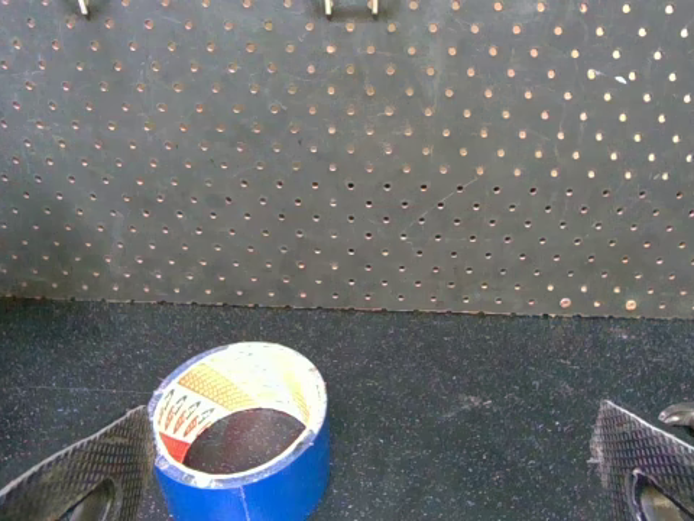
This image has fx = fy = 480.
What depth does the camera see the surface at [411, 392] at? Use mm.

304 mm

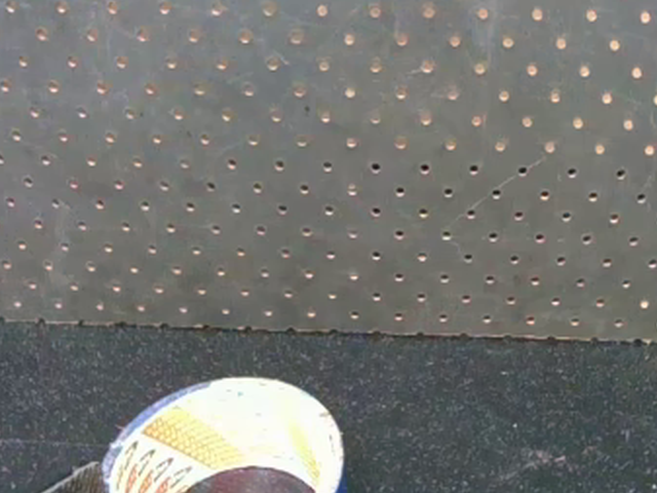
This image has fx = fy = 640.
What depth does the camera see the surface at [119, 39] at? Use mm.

335 mm

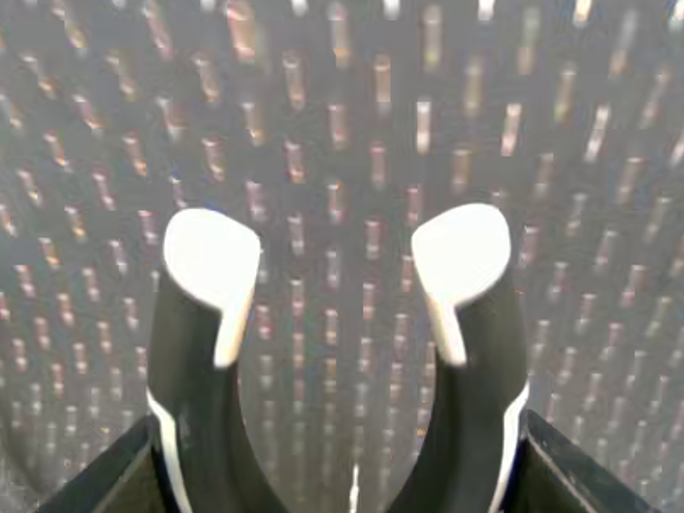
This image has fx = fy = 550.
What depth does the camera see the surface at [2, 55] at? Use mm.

159 mm

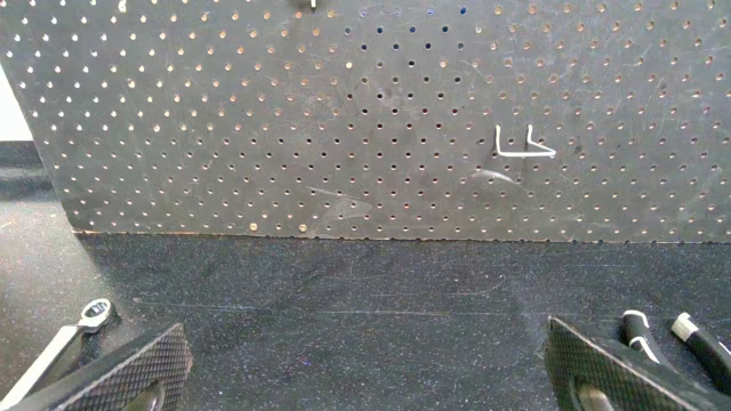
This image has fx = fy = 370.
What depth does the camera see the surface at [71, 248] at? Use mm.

382 mm

